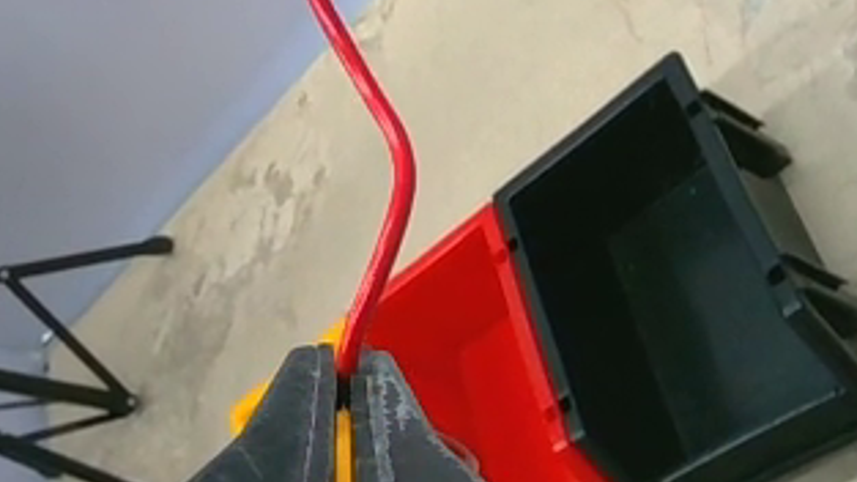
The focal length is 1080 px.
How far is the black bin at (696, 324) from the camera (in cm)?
48.4
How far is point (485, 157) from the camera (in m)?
0.683
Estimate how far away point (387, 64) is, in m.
0.791
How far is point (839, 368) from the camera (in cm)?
41.5
